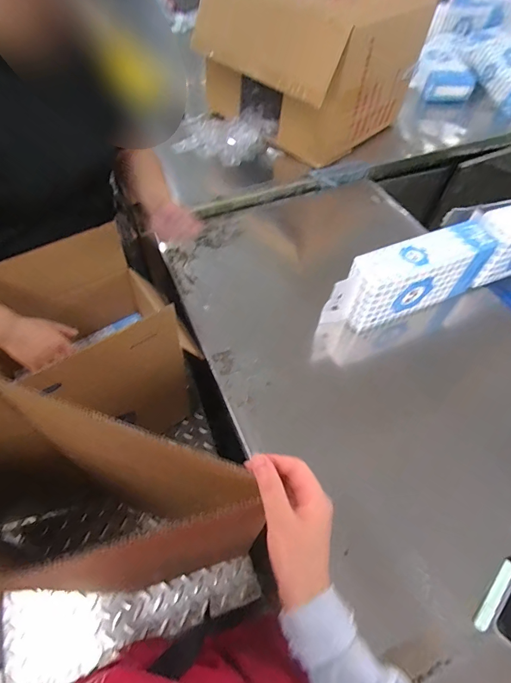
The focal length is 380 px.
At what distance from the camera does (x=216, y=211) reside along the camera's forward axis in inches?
42.73

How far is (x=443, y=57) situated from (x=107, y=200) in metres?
1.635

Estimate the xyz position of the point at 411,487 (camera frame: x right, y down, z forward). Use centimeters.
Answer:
(27.1, 25.4, 68.3)

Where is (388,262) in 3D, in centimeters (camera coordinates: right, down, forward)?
(27.6, -16.6, 79.4)

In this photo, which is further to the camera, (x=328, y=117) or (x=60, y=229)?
(x=328, y=117)

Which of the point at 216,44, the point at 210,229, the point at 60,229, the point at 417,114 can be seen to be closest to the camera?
the point at 60,229

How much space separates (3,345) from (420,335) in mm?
959

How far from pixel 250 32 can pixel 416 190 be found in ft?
2.691

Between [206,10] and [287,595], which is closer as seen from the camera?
[287,595]

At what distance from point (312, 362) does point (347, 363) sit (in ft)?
0.314

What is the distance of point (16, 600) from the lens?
0.759m

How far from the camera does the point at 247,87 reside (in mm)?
1273

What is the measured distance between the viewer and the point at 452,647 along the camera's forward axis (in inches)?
22.29

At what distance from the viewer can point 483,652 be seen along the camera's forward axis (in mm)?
563

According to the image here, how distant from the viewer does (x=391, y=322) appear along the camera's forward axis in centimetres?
90.5

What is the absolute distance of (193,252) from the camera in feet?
3.300

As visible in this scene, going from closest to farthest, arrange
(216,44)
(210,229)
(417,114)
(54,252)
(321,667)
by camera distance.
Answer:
(321,667) → (54,252) → (210,229) → (216,44) → (417,114)

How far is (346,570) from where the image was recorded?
614 millimetres

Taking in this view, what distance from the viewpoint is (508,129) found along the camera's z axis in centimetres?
151.4

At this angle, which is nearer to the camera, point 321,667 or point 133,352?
point 321,667

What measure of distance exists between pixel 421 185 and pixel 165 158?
3.202 ft

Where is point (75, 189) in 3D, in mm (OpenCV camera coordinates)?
(-422, -355, 847)

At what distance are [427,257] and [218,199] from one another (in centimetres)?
60.7
